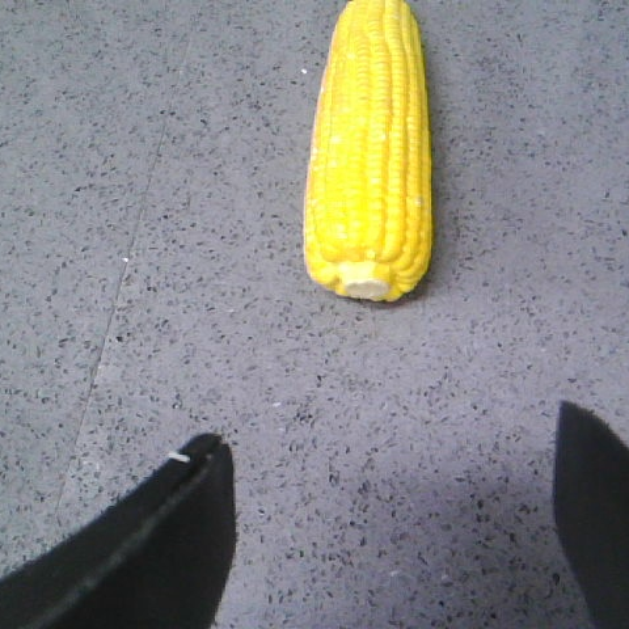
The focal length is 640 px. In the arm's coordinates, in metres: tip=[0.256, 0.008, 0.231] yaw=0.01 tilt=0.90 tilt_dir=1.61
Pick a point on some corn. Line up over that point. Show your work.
Corn: pixel (367, 195)
Going straight down, the gripper lands at: (416, 576)
Error right in the image ≈ -0.013 m
Error up in the image ≈ 0.126 m
Image right, in the arm's axes = (cos(yaw), sin(yaw)) = (cos(0.01), sin(0.01)) = (1.000, 0.010)
Image up, in the arm's axes = (-sin(yaw), cos(yaw)) = (-0.010, 1.000)
Move = error right × image right + error up × image up = -0.013 × (1.000, 0.010) + 0.126 × (-0.010, 1.000) = (-0.014, 0.126) m
New position = tip + move = (0.256, 0.008) + (-0.014, 0.126) = (0.242, 0.134) m
Length of the move = √((-0.014)² + 0.126²) = 0.127 m
Lined up before moving (within 0.02 m)? 0.127 ≥ 0.02, so no
